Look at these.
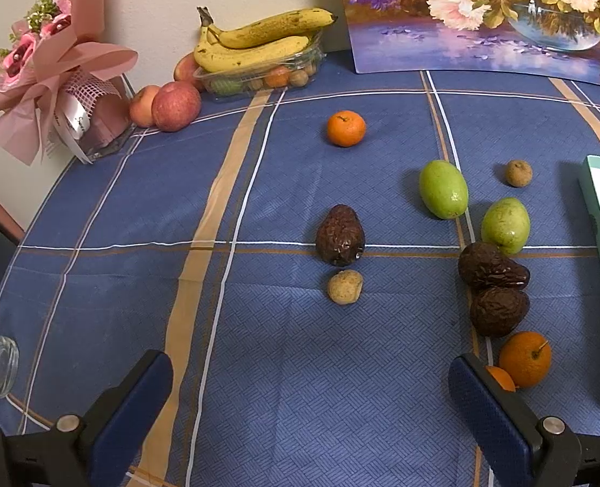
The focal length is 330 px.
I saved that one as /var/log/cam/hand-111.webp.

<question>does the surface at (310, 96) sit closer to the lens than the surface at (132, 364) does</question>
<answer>No</answer>
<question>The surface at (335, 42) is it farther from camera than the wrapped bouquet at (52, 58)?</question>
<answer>Yes</answer>
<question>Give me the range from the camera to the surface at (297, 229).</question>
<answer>282mm</answer>
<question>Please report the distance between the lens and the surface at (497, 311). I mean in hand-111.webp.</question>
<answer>177mm</answer>
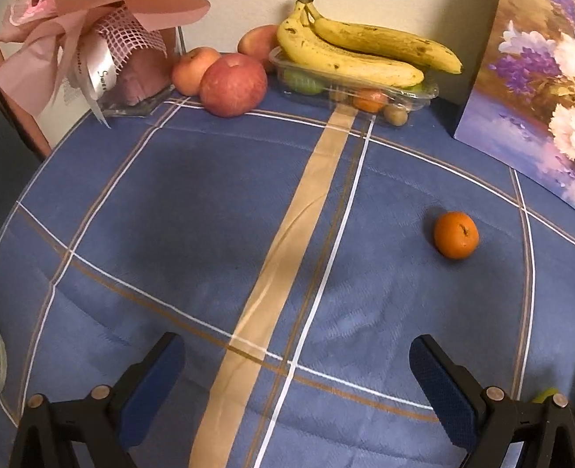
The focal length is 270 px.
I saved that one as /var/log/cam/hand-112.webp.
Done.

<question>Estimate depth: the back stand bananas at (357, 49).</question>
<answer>250mm</answer>
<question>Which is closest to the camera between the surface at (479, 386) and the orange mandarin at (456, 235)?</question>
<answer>The surface at (479, 386)</answer>
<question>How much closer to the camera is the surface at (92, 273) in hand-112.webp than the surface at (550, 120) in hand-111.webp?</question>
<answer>89mm</answer>
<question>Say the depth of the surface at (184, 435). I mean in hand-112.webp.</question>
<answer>136mm</answer>
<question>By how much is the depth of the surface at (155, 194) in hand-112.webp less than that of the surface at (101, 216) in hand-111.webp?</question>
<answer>147mm</answer>
